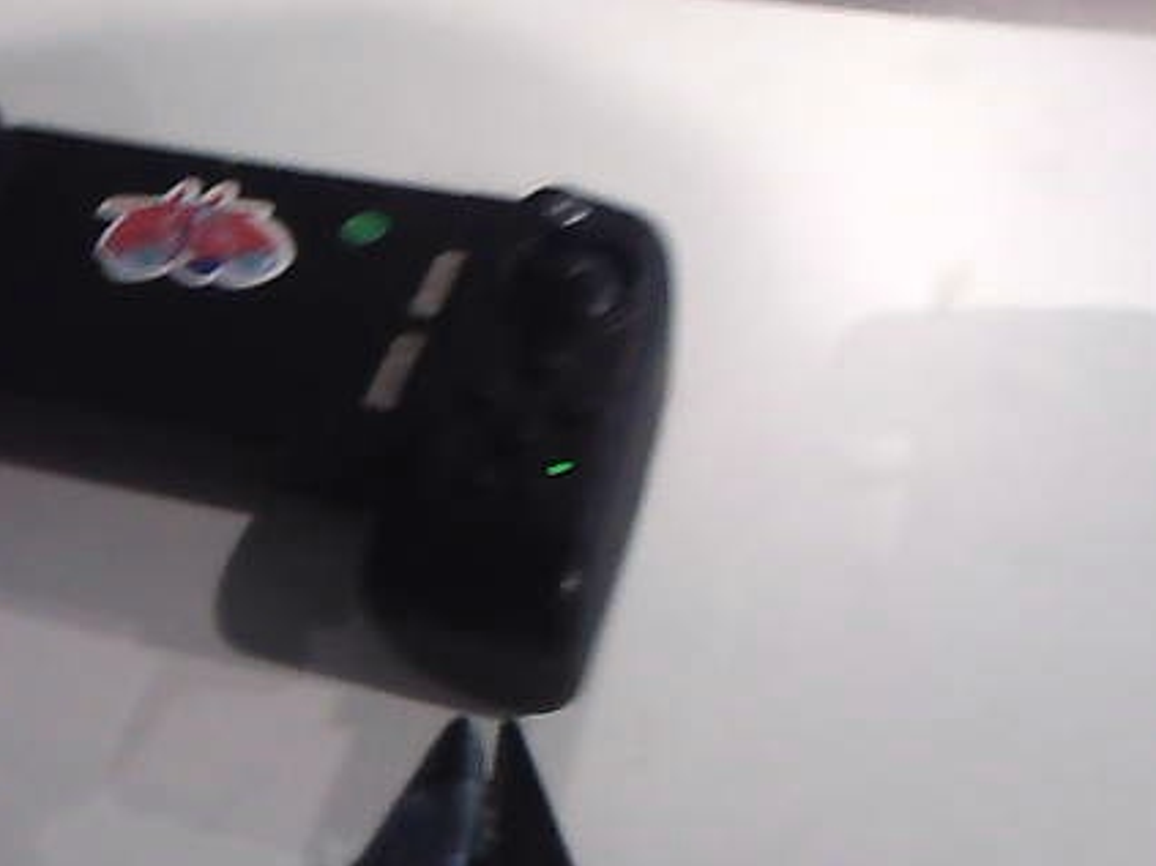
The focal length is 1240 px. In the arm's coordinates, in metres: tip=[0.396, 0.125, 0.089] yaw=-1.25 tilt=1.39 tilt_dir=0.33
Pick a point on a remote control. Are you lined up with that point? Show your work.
Remote control: pixel (438, 361)
Where the gripper would land if lowered vertically: below the image
Offset right in the image ≈ -0.029 m
Offset up in the image ≈ 0.121 m
Image right, in the arm's axes = (cos(yaw), sin(yaw)) = (cos(-1.25), sin(-1.25)) = (0.315, -0.949)
Image up, in the arm's axes = (-sin(yaw), cos(yaw)) = (0.949, 0.315)
Move = offset right * image right + offset up * image up = -0.029 * (0.315, -0.949) + 0.121 * (0.949, 0.315) = (0.106, 0.066) m
New position = tip + move = (0.396, 0.125) + (0.106, 0.066) = (0.502, 0.191) m
Length of the move = sqrt(0.106^2 + 0.066^2) = 0.125 m
Lined up (within 0.02 m)? 0.125 >= 0.02, so no
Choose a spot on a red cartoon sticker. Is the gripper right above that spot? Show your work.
Red cartoon sticker: pixel (189, 233)
Where the gripper would land if lowered vertically: below the image
Offset right in the image ≈ -0.089 m
Offset up in the image ≈ 0.162 m
Image right, in the arm's axes = (cos(yaw), sin(yaw)) = (cos(-1.25), sin(-1.25)) = (0.315, -0.949)
Image up, in the arm's axes = (-sin(yaw), cos(yaw)) = (0.949, 0.315)
Move = offset right * image right + offset up * image up = -0.089 * (0.315, -0.949) + 0.162 * (0.949, 0.315) = (0.126, 0.135) m
New position = tip + move = (0.396, 0.125) + (0.126, 0.135) = (0.522, 0.260) m
Length of the move = sqrt(0.126^2 + 0.135^2) = 0.185 m
Lined up (within 0.02 m)? 0.185 >= 0.02, so no
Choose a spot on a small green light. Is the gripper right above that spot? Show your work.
Small green light: pixel (359, 230)
Where the gripper would land if lowered vertically: below the image
Offset right in the image ≈ -0.051 m
Offset up in the image ≈ 0.162 m
Image right, in the arm's axes = (cos(yaw), sin(yaw)) = (cos(-1.25), sin(-1.25)) = (0.315, -0.949)
Image up, in the arm's axes = (-sin(yaw), cos(yaw)) = (0.949, 0.315)
Move = offset right * image right + offset up * image up = -0.051 * (0.315, -0.949) + 0.162 * (0.949, 0.315) = (0.138, 0.099) m
New position = tip + move = (0.396, 0.125) + (0.138, 0.099) = (0.534, 0.224) m
Length of the move = sqrt(0.138^2 + 0.099^2) = 0.170 m
Lined up (within 0.02 m)? 0.170 >= 0.02, so no
